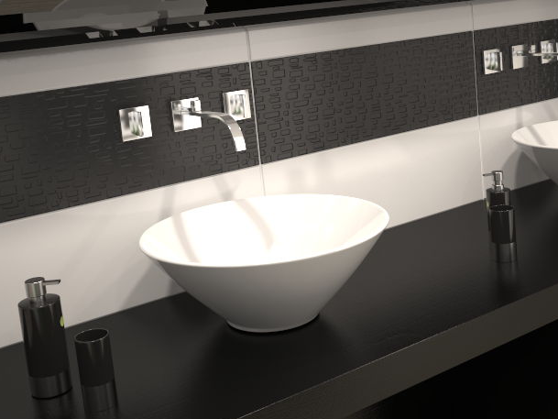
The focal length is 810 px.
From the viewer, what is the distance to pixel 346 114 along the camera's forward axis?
2.33 meters

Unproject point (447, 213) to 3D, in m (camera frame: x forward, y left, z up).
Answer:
(2.58, -0.53, -0.01)

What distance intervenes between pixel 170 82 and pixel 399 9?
0.70 meters

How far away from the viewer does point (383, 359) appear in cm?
162

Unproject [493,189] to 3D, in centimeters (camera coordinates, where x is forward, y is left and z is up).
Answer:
(216, -57, 5)

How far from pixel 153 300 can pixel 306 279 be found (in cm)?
57

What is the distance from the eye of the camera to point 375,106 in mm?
2384

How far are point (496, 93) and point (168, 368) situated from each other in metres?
1.54

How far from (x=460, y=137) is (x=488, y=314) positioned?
95cm

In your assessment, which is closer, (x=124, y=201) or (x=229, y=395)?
(x=229, y=395)

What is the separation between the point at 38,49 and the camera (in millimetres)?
1686

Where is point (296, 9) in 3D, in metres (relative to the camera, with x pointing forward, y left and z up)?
(1.97, -0.04, 0.49)

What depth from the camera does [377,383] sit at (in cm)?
162

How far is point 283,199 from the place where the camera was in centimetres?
209

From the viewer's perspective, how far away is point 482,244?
224cm

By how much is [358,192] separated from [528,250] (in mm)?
509

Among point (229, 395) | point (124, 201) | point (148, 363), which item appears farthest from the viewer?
point (124, 201)

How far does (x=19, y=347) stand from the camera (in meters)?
1.85

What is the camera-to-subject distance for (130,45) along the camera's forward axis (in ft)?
6.30

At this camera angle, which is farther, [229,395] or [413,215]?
[413,215]

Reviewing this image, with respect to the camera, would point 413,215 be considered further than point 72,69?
Yes

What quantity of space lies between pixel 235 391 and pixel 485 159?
4.79 ft

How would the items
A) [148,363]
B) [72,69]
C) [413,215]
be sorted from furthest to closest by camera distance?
[413,215] > [72,69] > [148,363]
